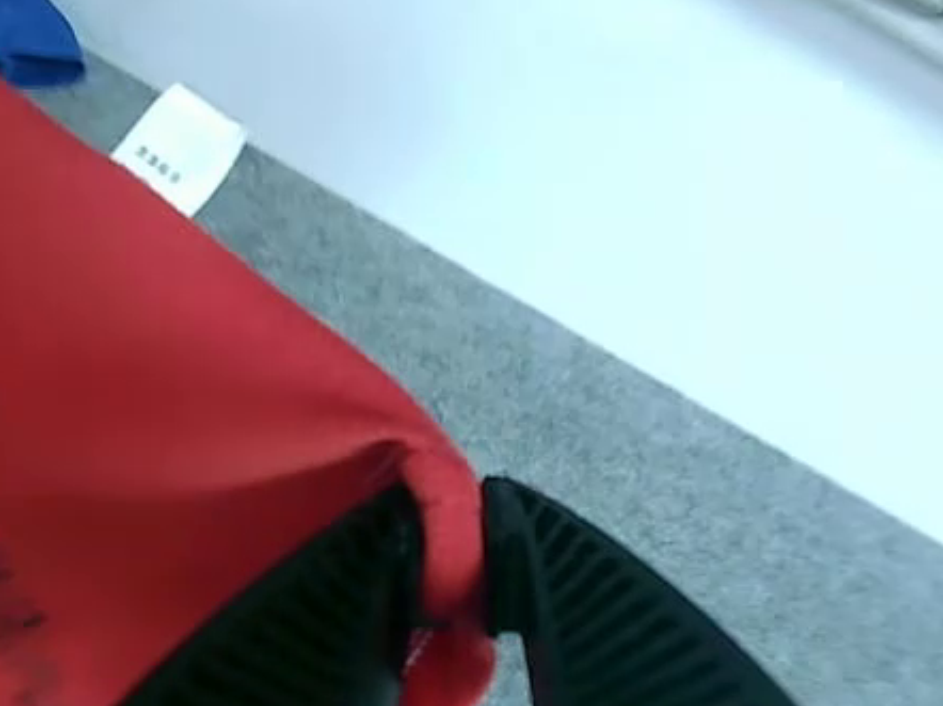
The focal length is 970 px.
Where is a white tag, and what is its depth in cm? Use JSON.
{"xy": [182, 148], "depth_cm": 52.8}
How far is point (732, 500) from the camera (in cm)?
51.0
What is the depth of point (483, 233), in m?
0.515
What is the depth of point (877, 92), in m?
0.386
